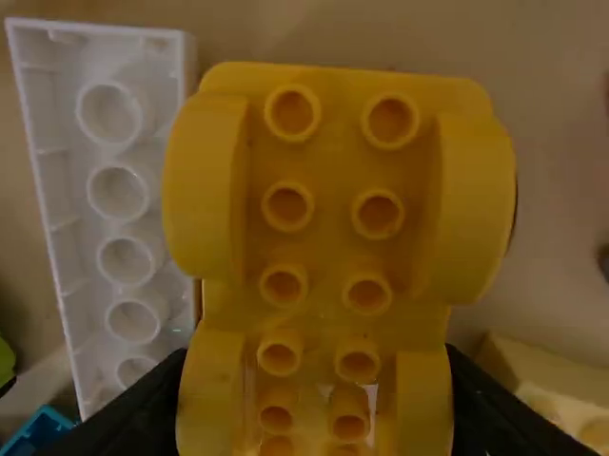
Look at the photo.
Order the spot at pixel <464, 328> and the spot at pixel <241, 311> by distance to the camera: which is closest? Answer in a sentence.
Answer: That would be the spot at pixel <241, 311>.
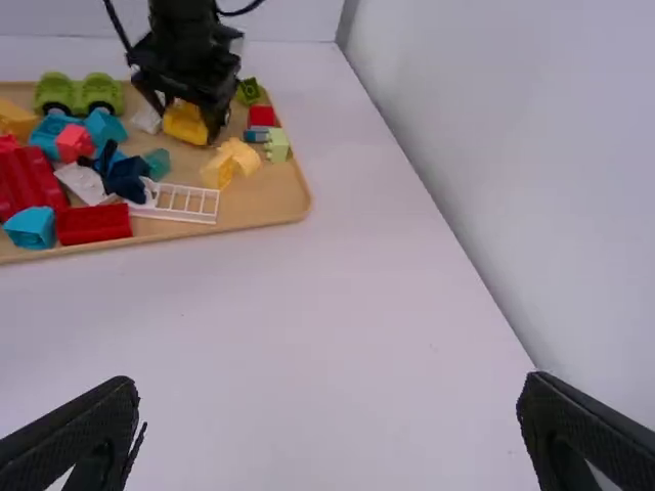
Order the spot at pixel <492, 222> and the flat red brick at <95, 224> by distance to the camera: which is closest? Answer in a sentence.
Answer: That would be the flat red brick at <95, 224>.
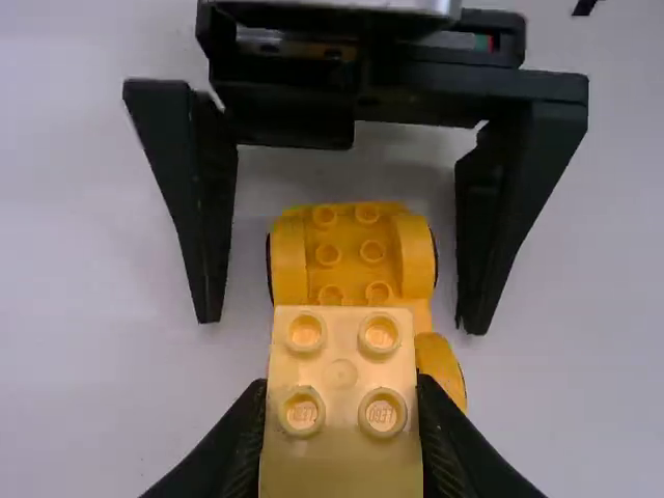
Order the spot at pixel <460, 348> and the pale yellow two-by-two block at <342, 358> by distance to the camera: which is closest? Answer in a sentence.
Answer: That would be the pale yellow two-by-two block at <342, 358>.
